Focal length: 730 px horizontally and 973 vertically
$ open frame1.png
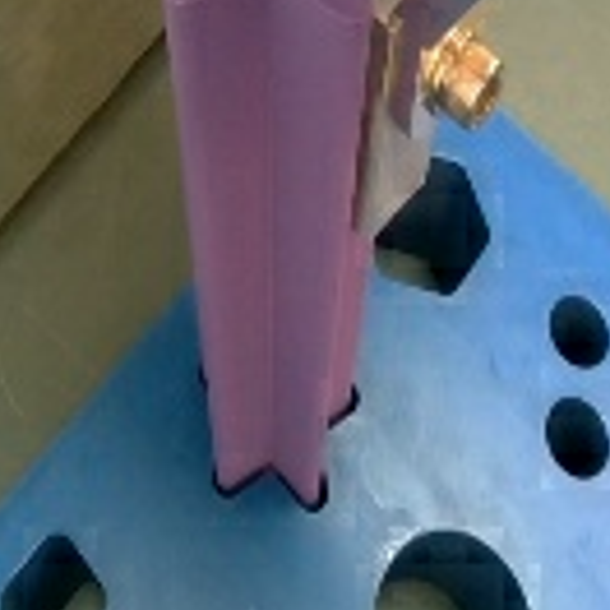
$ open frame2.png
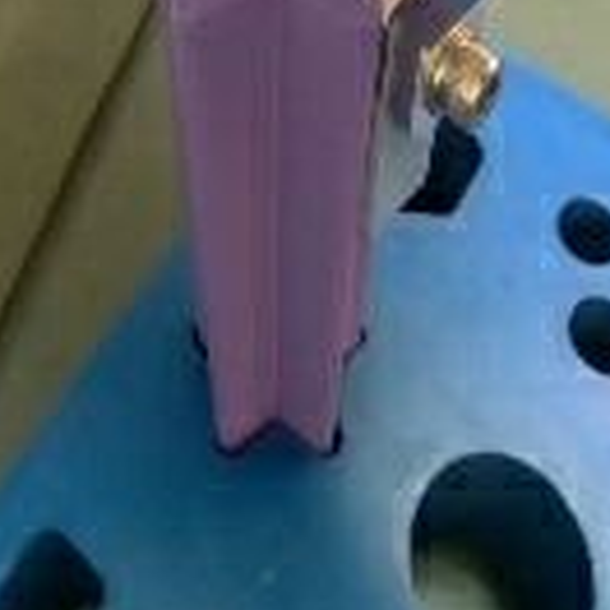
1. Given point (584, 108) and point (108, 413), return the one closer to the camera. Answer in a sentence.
Point (108, 413) is closest.
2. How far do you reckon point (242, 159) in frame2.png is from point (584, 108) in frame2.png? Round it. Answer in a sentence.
They're about 16 centimeters apart.
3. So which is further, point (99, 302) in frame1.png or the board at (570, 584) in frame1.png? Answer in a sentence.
Point (99, 302) in frame1.png is deeper.
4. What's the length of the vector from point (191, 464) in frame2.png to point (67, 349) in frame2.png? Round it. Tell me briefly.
Roughly 9 centimeters in a straight line.
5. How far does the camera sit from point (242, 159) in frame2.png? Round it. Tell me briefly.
Approximately 12 centimeters.
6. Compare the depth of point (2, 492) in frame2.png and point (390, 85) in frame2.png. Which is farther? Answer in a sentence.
I think point (2, 492) in frame2.png.
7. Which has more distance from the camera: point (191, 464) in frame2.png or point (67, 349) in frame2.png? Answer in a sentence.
Point (67, 349) in frame2.png is more distant.
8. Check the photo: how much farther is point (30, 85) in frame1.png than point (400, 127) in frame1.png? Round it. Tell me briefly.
Close to 15 centimeters.
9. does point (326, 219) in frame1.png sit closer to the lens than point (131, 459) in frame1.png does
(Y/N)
Y
